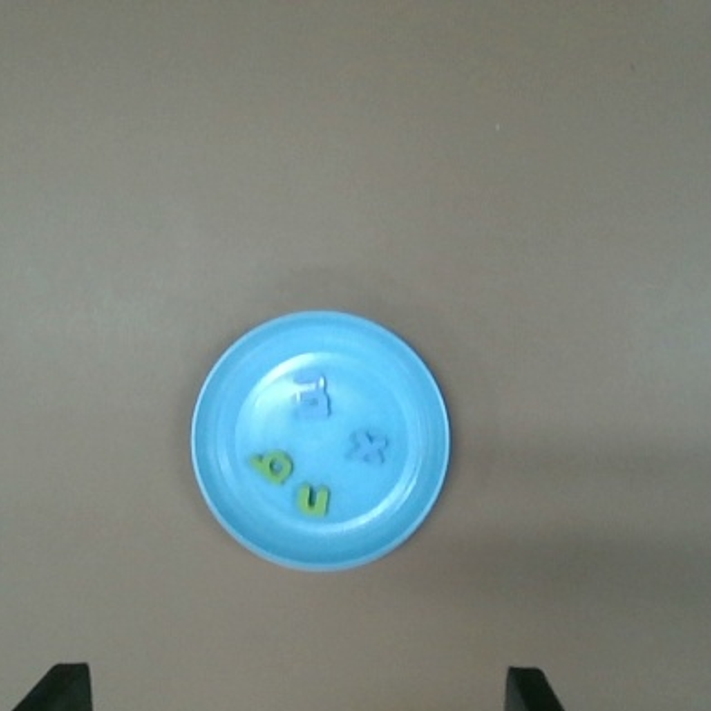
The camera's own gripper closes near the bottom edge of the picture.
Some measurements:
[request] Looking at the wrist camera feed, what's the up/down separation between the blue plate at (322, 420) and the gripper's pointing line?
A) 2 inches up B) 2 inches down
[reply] A)
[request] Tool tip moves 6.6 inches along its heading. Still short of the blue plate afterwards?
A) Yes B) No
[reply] A)
